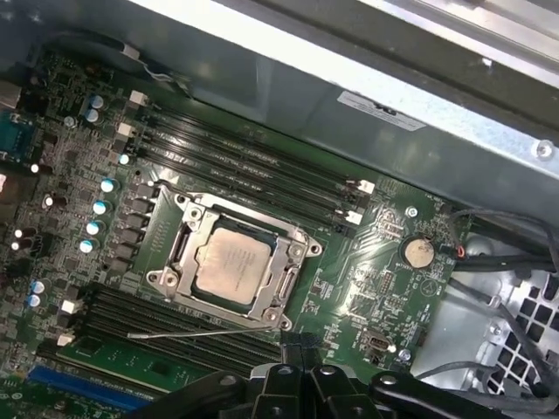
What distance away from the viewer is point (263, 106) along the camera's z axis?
18.1cm

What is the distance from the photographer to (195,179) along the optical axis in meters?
0.23

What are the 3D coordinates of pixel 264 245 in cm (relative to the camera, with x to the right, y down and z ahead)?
(-0.9, 2.0, 22.5)

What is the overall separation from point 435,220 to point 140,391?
236mm

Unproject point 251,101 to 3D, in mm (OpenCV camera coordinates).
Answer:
(-14, -61, 185)

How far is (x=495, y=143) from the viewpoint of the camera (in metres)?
0.08

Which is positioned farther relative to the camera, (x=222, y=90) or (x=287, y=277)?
(x=287, y=277)

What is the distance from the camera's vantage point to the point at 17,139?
213 mm

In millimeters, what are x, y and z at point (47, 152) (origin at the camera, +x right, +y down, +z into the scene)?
(-149, -40, 222)

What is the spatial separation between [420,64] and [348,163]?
0.501 feet

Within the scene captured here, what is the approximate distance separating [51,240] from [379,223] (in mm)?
219

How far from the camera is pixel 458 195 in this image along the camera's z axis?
0.21 metres

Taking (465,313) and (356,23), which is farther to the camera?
(465,313)

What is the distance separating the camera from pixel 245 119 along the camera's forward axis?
0.738 feet

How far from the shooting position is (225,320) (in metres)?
0.24

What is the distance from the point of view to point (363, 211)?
0.23m

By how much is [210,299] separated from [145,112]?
0.13m

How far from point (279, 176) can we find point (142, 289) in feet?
0.39

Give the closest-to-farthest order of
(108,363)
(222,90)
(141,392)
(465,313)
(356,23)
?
(356,23) < (222,90) < (108,363) < (141,392) < (465,313)

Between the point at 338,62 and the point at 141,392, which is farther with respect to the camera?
the point at 141,392

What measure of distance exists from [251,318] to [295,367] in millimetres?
125

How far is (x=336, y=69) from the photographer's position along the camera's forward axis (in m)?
0.08

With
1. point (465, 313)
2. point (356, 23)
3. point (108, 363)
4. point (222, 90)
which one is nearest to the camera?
point (356, 23)
